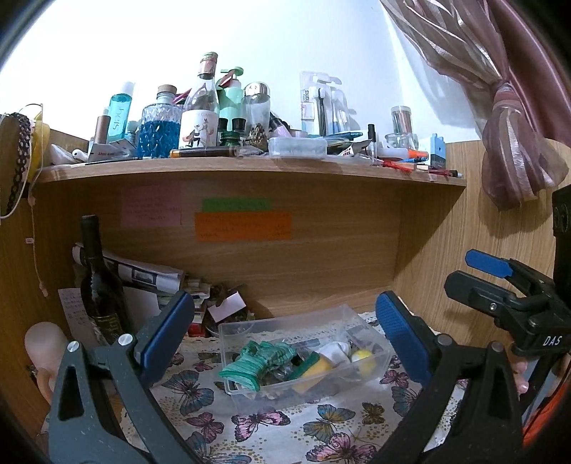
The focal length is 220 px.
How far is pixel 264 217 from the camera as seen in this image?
0.466 metres

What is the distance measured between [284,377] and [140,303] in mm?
262

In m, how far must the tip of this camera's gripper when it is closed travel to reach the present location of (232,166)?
0.152

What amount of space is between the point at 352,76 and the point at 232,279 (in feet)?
1.997

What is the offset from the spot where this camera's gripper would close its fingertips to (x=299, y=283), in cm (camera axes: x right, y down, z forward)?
(3.4, 9.2, 38.5)

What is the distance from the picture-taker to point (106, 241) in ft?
1.229

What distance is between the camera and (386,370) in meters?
0.307

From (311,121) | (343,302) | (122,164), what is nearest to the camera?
(122,164)

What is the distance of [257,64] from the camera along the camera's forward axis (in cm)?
41.1

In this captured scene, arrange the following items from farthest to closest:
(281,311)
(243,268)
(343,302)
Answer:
1. (343,302)
2. (281,311)
3. (243,268)

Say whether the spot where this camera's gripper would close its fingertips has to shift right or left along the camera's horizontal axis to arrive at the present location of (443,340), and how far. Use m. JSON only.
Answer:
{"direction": "right", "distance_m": 0.061}

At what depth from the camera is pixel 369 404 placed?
237 mm

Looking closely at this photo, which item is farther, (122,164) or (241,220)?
(241,220)

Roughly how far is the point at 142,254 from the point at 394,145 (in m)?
0.595

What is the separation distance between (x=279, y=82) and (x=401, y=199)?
0.443 m

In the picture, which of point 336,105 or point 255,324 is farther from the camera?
point 336,105

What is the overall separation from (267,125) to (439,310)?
1.794 feet

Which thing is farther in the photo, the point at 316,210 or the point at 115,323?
the point at 316,210

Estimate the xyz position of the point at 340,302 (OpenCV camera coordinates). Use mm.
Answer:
(148, 193, 557)

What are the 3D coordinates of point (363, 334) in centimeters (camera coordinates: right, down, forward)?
(14.5, 19.2, 35.4)

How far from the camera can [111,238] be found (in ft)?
1.241

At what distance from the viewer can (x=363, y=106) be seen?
496mm

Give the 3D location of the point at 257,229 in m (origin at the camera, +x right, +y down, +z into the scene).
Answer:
(-0.060, -0.002, 0.467)

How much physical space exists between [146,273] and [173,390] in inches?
7.78

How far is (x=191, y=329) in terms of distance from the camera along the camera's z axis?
35.4cm

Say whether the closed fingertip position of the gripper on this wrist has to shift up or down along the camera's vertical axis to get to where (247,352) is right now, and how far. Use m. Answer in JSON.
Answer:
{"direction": "down", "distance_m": 0.128}

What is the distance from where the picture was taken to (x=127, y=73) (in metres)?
0.324
